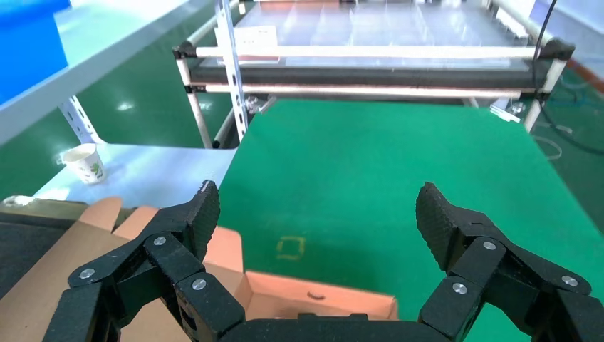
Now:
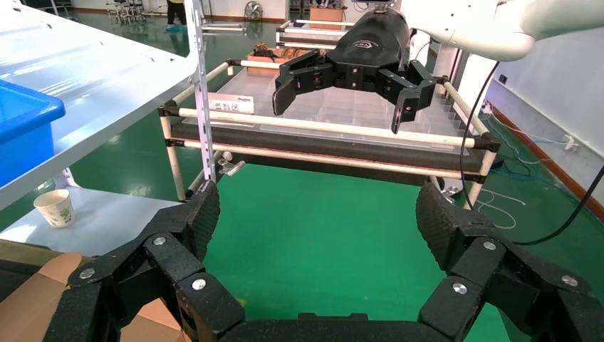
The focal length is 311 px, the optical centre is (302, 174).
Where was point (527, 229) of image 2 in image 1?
[574, 158]
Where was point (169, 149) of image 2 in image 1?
[190, 97]
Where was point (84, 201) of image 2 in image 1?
[112, 157]
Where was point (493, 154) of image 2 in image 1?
[563, 63]
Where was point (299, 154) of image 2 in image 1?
[332, 87]
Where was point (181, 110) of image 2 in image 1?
[199, 50]
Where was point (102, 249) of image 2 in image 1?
[138, 202]
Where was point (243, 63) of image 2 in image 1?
out of view
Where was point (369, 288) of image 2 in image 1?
hidden
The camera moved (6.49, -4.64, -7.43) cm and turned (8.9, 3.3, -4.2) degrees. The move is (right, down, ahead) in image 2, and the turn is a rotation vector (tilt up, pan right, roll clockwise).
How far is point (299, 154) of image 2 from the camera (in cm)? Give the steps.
Same point in image 1: (332, 87)
Lens distortion: small
With the camera's turn undone = (332, 87) rotated by (-8.9, -3.3, 4.2) degrees = (318, 139)
Disparity in x = 318 - 299 = 19 px
Pixels from centre = 318 - 302 = 16 px
Depth = (focal length * move right - pixels from centre * move ahead) / disparity = (311 * 6.49 - 16 * (-7.43)) / 19 = (2018.39 - (-118.88)) / 19 = 2137.27 / 19 = 112.5 cm
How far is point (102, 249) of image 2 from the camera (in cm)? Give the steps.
Same point in image 1: (138, 202)
Lens distortion: small
With the camera's turn undone = (138, 202) rotated by (-8.9, -3.3, 4.2) degrees = (106, 240)
Disparity in y = 240 - 249 = -9 px, too small to triangulate
Depth by eye: about 91.3 cm
